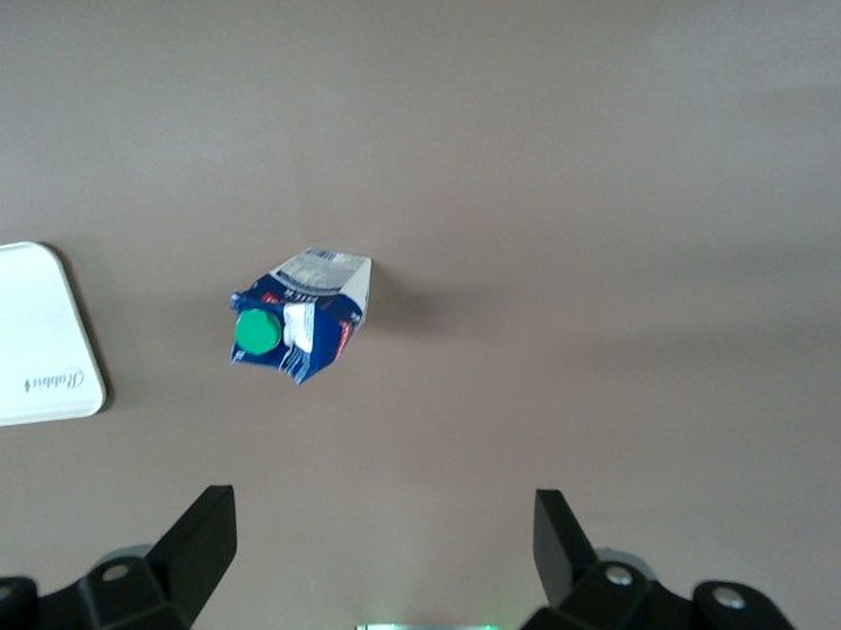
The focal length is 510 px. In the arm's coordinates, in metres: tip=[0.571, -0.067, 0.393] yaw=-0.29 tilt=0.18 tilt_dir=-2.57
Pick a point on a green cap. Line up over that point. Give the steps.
Green cap: pixel (258, 334)
Where the gripper would land: (452, 280)
Error right in the image ≈ -0.135 m
Error up in the image ≈ -0.006 m
Image right, in the arm's axes = (cos(yaw), sin(yaw)) = (cos(-0.29), sin(-0.29)) = (0.958, -0.286)
Image up, in the arm's axes = (-sin(yaw), cos(yaw)) = (0.286, 0.958)
Move = error right × image right + error up × image up = -0.135 × (0.958, -0.286) + (-0.006) × (0.286, 0.958) = (-0.131, 0.033) m
Target = tip + move = (0.571, -0.067) + (-0.131, 0.033) = (0.440, -0.034) m
Length of the move = √((-0.131)² + 0.033²) = 0.135 m
Lined up before moving (within 0.02 m)? 0.135 ≥ 0.02, so no
